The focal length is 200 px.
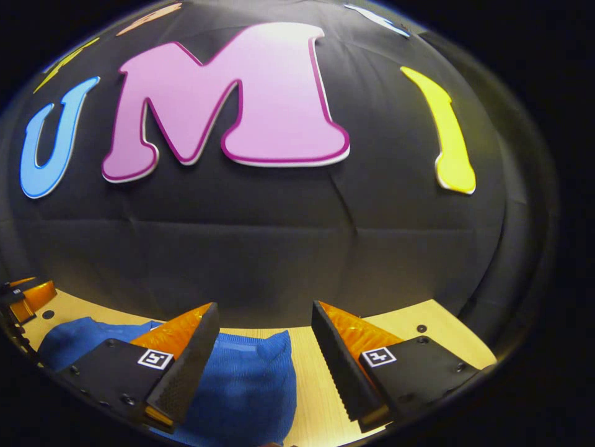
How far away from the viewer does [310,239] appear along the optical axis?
10.32 inches

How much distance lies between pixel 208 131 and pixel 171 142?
0.051 m

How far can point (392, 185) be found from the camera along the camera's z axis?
254 mm

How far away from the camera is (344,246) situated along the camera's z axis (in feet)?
0.903

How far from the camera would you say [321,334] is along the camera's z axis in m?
0.112

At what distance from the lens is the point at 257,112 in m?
0.196

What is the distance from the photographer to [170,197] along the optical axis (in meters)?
0.213

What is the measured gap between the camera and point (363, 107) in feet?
0.689

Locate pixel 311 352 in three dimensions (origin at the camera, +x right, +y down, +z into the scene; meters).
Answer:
(0.036, 0.243, 0.269)

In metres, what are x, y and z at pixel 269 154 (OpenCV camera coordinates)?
(-0.030, -0.089, 0.213)

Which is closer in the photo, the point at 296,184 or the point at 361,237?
the point at 296,184

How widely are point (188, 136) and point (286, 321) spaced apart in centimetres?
36.2

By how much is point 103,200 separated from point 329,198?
0.333m

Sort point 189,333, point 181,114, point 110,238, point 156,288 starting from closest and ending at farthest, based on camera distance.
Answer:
point 189,333, point 181,114, point 110,238, point 156,288

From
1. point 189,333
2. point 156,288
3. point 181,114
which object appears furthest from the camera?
point 156,288

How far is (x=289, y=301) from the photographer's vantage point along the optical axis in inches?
11.72

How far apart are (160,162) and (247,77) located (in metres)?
0.168

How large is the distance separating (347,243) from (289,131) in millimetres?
182

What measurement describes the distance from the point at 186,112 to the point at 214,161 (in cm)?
8.7

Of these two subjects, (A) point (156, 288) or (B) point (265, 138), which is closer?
(B) point (265, 138)

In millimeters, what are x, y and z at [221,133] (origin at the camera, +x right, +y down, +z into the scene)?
(-84, -122, 199)

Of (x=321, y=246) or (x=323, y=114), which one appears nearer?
(x=323, y=114)

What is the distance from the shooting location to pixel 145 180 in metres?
0.198
